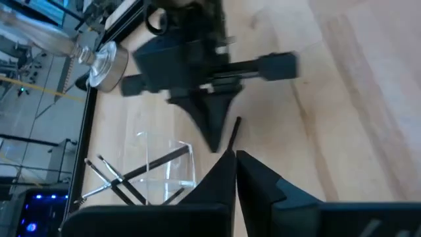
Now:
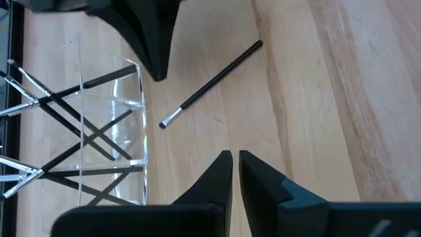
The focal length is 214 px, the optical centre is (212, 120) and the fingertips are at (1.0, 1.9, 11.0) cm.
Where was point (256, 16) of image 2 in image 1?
[301, 111]
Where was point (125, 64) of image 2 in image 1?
[179, 146]
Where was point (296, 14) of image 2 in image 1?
[339, 109]
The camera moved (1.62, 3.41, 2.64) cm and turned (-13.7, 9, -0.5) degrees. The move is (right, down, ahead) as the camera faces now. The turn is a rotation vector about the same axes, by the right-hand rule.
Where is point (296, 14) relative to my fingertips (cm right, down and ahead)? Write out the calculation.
Match in image 1: (339, 109)
Lens distortion: small
Without the rotation = (339, 109) rotated by (13.7, -9, 0.5) degrees = (301, 60)
Disparity in y = 60 - 14 = 46 px
Pixels from centre = 60 - 120 = -60 px
Depth = (focal length · move down - pixels from centre · move ahead) / disparity = (214 · 3.41 - (-60) · 2.64) / 46 = (729.74 - (-158.4)) / 46 = 888.14 / 46 = 19.3 cm
Right of the camera ≈ 7.7 cm
Down from the camera ≈ -9.7 cm
Offset = (right, down, depth) - fingertips = (7.7, -9.7, 19.3) - (1.0, 1.9, 11.0) = (6.7, -11.6, 8.3) cm
Between the fingers? no
